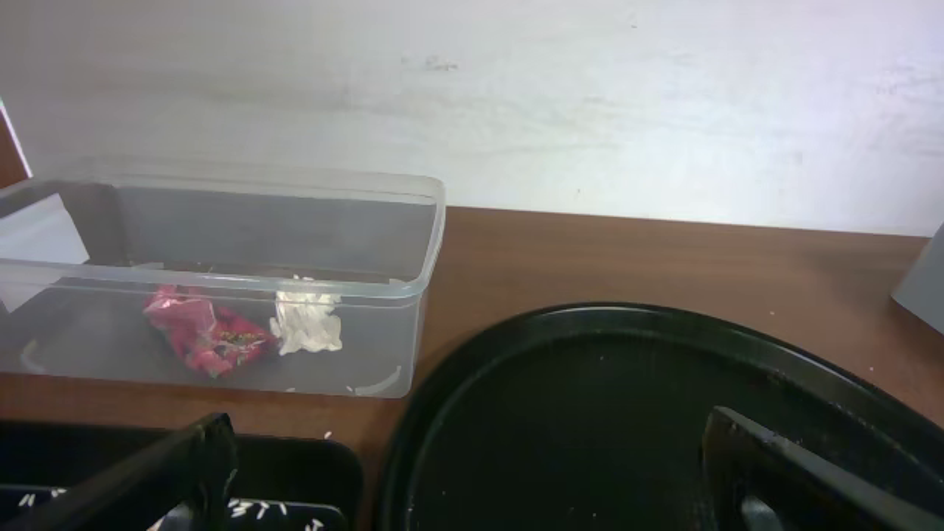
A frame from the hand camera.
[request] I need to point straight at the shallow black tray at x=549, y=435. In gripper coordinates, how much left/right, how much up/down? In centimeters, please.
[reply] right 4.9 centimeters, down 16.2 centimeters
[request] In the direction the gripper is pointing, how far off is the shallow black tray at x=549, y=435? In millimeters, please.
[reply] 160 millimeters
